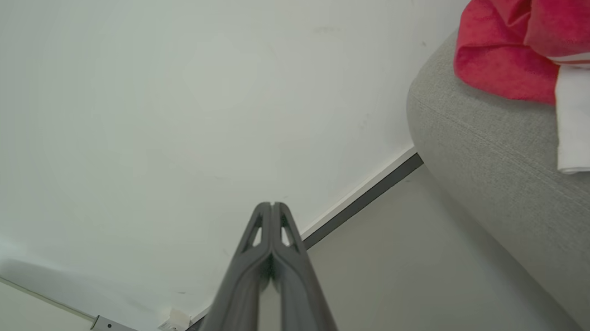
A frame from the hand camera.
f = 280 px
- How do the spot at (28, 272) and the seat at (505, 161) compare, which is closer to the camera?
- The seat at (505, 161).
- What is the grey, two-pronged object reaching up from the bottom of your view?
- It is the gripper, with its two fingers close together.
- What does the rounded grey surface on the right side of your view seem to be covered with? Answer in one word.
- Fabric
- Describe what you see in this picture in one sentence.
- A grey gripper points toward a plain white wall and pale floor, with a rounded grey upholstered piece on the right that has red and white cloth lying on it.
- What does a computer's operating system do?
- It manages the computer's hardware and lets other programs run on it.
